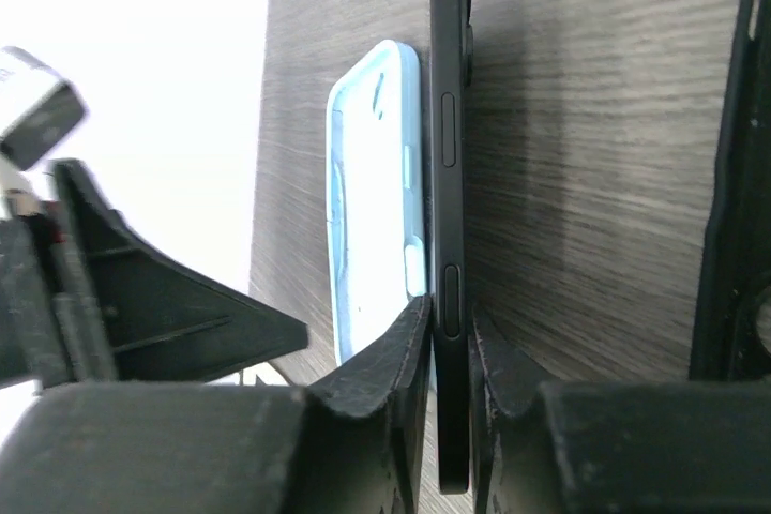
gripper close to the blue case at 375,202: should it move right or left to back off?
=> Right
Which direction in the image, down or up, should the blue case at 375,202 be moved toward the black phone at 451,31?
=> Up
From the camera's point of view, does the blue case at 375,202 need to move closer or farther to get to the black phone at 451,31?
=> Closer
